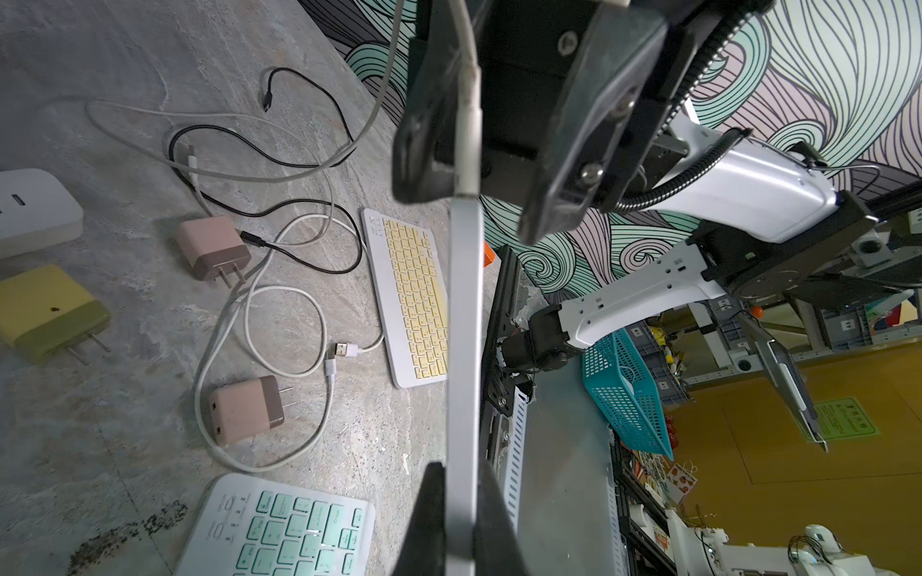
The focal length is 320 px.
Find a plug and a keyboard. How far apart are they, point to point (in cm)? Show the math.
Plug: at (212, 246), depth ≈ 28.3 cm
Keyboard: at (270, 529), depth ≈ 26.0 cm
Difference in the image plane ≈ 22.5 cm
Depth difference = 28.3 − 26.0 = 2.3 cm
Straight-line distance = √(difference in the image plane² + depth difference²) = √(22.5² + 2.3²) = 22.6 cm
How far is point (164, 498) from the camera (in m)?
0.227
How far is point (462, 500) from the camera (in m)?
0.072
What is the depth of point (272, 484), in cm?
27.1
